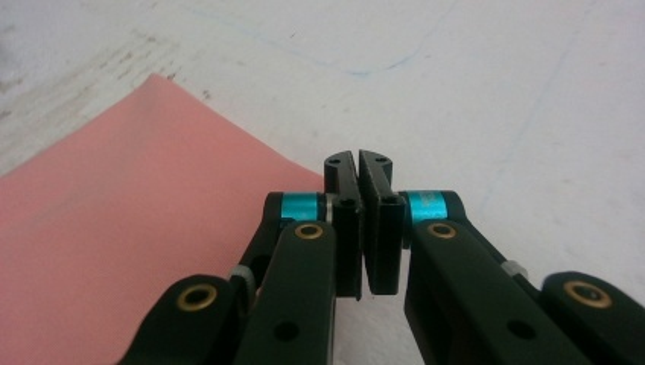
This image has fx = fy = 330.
Question: Find the depth of pixel (76, 163).
Answer: Approximately 17.5 cm.

Question: Find the depth of pixel (586, 72).
Answer: Approximately 17.2 cm.

Question: Find the depth of pixel (522, 31).
Answer: Approximately 19.4 cm.

Question: Find the depth of pixel (571, 265).
Answer: Approximately 12.3 cm.

Question: Find the depth of pixel (239, 137).
Answer: Approximately 17.2 cm.

Question: Find the depth of pixel (539, 248).
Answer: Approximately 12.7 cm.

